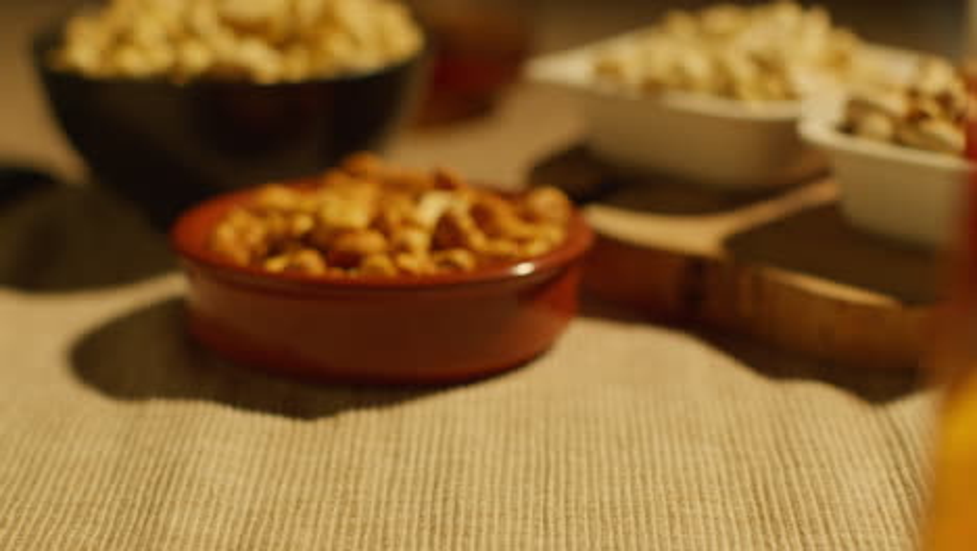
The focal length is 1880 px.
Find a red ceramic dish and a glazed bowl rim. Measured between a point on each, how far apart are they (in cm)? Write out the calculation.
Red ceramic dish: pixel (376, 314), depth ≈ 54.0 cm
Glazed bowl rim: pixel (220, 266), depth ≈ 55.0 cm
Difference across the image ≈ 4.9 cm
Depth difference = 55.0 − 54.0 = 1.0 cm
Total distance = √(difference across the image² + depth difference²) = √(4.9² + 1.0²) = 5.0 cm
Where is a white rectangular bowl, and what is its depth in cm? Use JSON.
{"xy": [685, 128], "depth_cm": 64.9}
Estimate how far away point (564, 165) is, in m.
0.69
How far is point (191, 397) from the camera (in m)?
0.55
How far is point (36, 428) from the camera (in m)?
0.54
